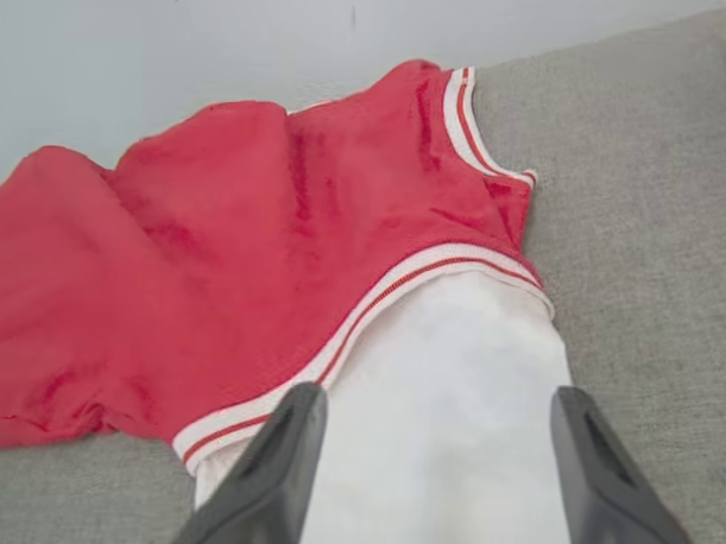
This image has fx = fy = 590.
Depth reading at the flat white sleeve near [434, 507]? Use a full sentence.
The flat white sleeve near [434, 507] appears at a camera distance of 16.8 cm.

What's the depth to the spot at [174, 223]? Use a full sentence.
The spot at [174, 223] has a depth from the camera of 31.3 cm.

camera distance: the spot at [65, 516] less than the spot at [633, 59]? True or false?
true

Please report the distance between the lens and the spot at [658, 461]. Use a full sentence.
The spot at [658, 461] is at a depth of 15.6 cm.

What's the depth to the spot at [524, 520]? Use a full sentence.
The distance from the camera to the spot at [524, 520] is 15.7 cm.

How far is the spot at [658, 461] located from the flat white sleeve near [434, 507]? Use a full sentence.
The direct distance between the spot at [658, 461] and the flat white sleeve near [434, 507] works out to 6.7 cm.

If I'm looking through this camera, how far away is the spot at [36, 396]? Use a full sentence.
From where the picture was taken, the spot at [36, 396] is about 26.0 cm away.

